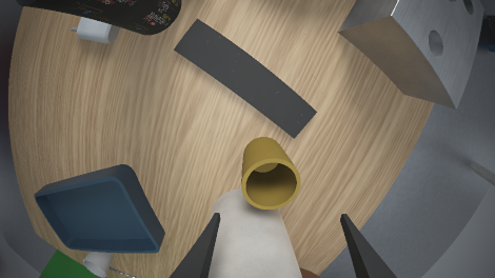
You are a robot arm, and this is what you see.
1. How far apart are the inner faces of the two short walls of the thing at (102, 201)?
0.213 m
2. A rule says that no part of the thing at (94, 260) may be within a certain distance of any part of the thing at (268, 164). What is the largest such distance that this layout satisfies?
0.280 m
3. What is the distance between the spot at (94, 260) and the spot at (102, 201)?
0.117 m
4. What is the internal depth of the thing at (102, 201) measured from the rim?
0.023 m
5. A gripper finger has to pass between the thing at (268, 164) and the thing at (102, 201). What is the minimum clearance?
0.121 m
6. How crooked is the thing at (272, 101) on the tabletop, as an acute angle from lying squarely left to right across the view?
37 deg
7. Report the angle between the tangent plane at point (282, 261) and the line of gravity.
1 deg
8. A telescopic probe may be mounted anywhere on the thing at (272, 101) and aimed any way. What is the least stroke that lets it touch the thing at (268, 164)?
0.013 m
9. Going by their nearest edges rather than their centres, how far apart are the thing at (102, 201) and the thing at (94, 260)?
0.009 m
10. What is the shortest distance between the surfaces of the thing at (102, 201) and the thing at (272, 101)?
0.129 m
